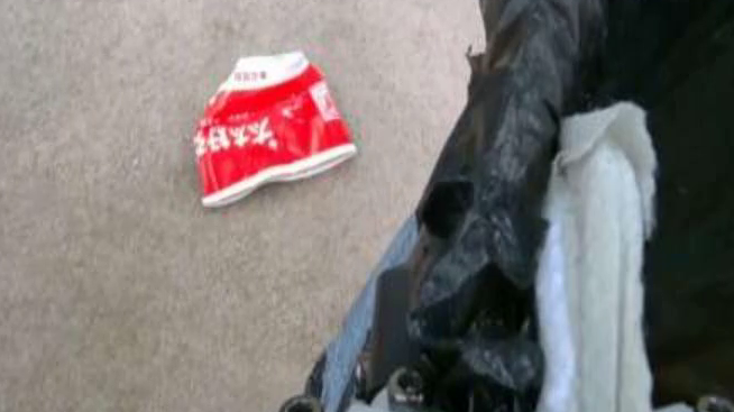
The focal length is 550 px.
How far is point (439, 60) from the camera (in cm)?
71.6
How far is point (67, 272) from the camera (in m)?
0.453
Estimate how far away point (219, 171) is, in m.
0.519
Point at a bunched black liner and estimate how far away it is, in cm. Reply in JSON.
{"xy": [487, 230], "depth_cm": 9.1}
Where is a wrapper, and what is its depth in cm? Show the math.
Position in the image: (268, 129)
Edges: (194, 146), (333, 98)
Size in the image = sqrt((333 - 194)**2 + (146 - 98)**2) = 147 px
True size ~ 14.5 cm
Depth = focal length * true size / size in the image = 550 * 14.5 / 147 = 54.3 cm
